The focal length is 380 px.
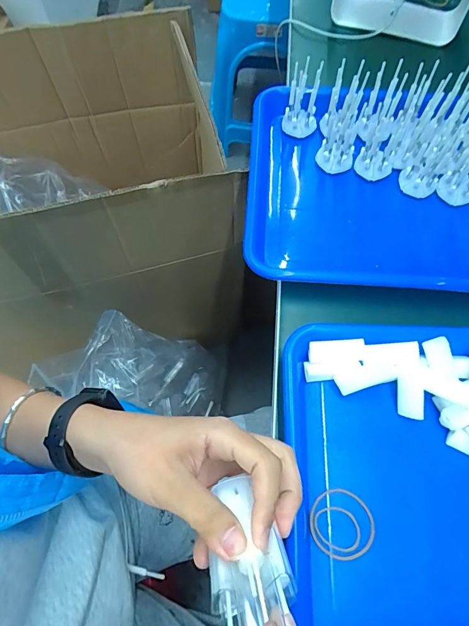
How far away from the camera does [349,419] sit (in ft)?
1.046

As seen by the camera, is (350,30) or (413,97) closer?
(413,97)

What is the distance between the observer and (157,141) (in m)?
0.852

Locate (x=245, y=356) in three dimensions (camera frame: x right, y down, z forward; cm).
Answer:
(2.9, 11.7, 100.7)

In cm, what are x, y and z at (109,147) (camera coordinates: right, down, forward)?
(-27.7, -36.5, 83.7)

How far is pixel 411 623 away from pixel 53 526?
297 mm

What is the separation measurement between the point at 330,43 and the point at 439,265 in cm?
34.9

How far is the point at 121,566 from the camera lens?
36.3cm

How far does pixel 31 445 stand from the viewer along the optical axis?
0.283 m

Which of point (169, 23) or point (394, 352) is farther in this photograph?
point (169, 23)

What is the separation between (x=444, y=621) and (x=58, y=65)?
837 mm

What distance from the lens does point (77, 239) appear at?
522 millimetres

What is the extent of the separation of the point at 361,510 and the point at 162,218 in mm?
420

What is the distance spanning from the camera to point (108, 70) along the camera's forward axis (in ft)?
2.143

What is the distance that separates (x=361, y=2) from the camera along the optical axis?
1.752 feet

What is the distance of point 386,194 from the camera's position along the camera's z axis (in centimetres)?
40.9

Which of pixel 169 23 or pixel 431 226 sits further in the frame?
pixel 169 23

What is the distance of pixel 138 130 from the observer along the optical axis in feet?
2.677

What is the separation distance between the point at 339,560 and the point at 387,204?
1.107 feet

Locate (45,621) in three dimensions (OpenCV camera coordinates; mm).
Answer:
(-139, 228, 279)

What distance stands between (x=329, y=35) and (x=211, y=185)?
0.261 meters

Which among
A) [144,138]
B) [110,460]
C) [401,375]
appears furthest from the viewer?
[144,138]

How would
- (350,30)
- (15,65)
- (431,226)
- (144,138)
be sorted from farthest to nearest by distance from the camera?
(144,138) → (15,65) → (350,30) → (431,226)
